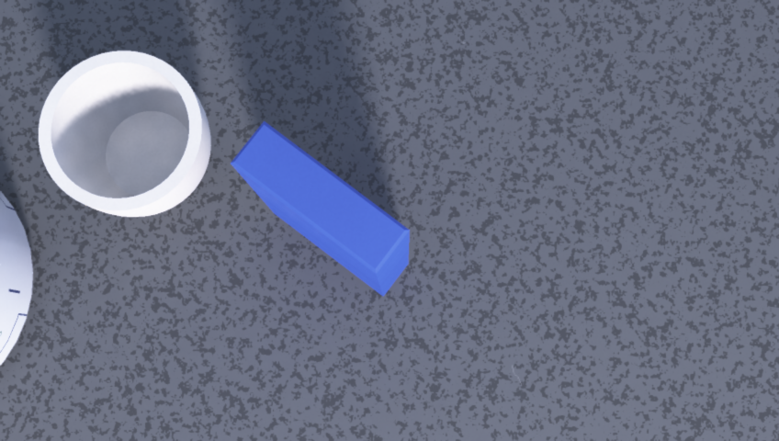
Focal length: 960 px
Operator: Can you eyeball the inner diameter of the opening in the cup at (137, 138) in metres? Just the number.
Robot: 0.04
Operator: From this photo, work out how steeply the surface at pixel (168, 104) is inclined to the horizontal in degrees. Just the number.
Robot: 70
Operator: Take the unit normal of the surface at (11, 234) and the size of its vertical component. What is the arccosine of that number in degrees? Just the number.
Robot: 90
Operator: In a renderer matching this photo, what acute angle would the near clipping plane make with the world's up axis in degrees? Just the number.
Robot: 82
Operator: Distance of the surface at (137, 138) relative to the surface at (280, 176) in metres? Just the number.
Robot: 0.10
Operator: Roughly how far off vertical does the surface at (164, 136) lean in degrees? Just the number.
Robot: 90
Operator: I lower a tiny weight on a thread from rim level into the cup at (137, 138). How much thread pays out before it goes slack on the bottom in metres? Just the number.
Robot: 0.03
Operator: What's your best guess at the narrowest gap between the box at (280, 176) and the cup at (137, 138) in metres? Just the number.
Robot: 0.02
